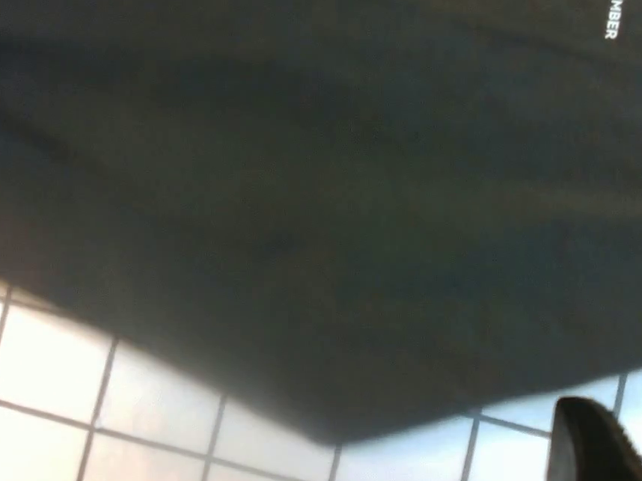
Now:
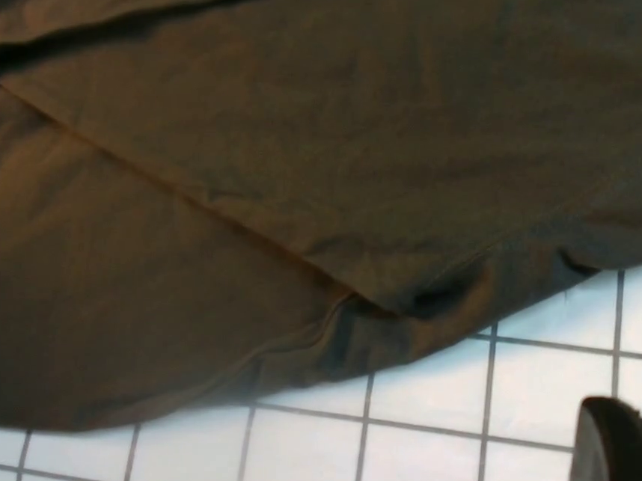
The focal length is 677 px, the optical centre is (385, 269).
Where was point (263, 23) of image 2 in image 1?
out of view
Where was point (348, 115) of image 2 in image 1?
out of view
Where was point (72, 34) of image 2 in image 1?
out of view
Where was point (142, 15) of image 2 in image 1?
out of view
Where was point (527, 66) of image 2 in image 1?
out of view
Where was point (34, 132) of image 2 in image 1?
out of view
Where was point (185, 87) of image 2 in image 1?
out of view
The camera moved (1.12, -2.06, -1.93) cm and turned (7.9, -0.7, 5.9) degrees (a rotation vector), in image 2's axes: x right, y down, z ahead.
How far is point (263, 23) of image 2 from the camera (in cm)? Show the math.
Match in image 1: out of view, so can't triangulate
Estimated depth ≈ 32.1 cm
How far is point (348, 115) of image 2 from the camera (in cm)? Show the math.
Match in image 1: out of view, so can't triangulate
Estimated depth ≈ 30.7 cm
